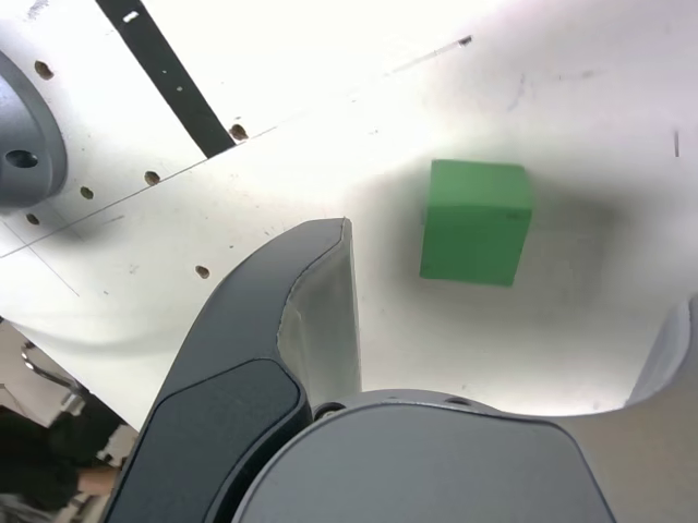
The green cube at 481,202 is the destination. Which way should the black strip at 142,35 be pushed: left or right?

right

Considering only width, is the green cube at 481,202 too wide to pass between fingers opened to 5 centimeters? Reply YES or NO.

NO

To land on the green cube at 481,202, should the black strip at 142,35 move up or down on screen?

down

